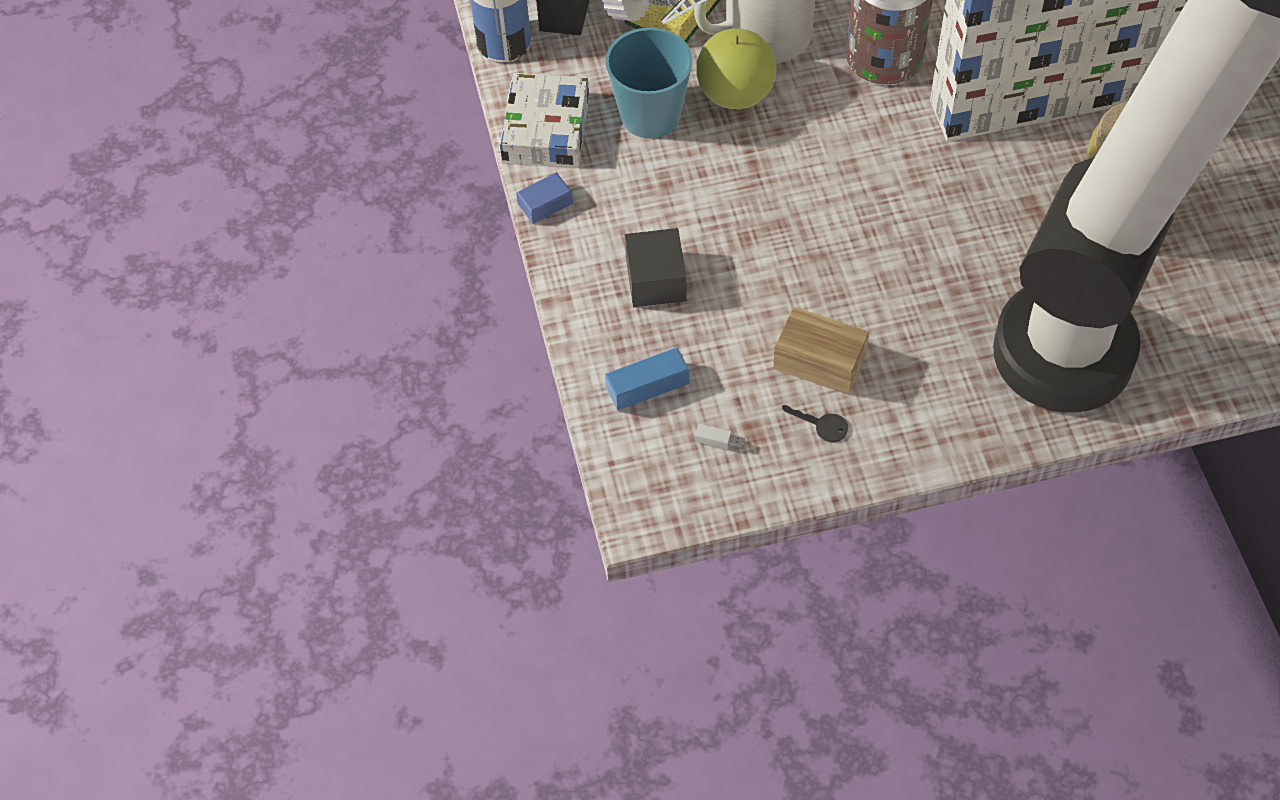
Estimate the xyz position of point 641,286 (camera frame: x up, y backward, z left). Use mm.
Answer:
(99, -1643, -1)

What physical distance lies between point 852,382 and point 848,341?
1.43 inches

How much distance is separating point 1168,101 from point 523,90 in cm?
67.4

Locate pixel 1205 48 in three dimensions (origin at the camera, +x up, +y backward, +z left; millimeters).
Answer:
(229, -1234, -369)

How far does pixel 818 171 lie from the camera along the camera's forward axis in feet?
5.719

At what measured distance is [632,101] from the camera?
1714mm

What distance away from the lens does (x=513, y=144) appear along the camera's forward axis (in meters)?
1.732

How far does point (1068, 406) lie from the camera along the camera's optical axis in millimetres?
1589

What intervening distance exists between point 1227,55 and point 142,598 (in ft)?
5.418

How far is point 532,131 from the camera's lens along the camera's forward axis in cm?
173.9

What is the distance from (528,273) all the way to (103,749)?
3.299 ft

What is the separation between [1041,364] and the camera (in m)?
1.586

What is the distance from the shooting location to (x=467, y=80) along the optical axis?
287.8 centimetres

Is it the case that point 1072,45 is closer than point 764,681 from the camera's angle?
Yes

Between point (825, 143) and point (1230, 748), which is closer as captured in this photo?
point (825, 143)

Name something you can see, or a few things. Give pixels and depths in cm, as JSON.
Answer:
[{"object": "key", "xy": [823, 424], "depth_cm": 159.8}, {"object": "cup", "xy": [649, 71], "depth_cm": 177.3}]

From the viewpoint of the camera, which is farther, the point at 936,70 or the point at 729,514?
the point at 936,70

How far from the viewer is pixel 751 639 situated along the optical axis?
2.383m
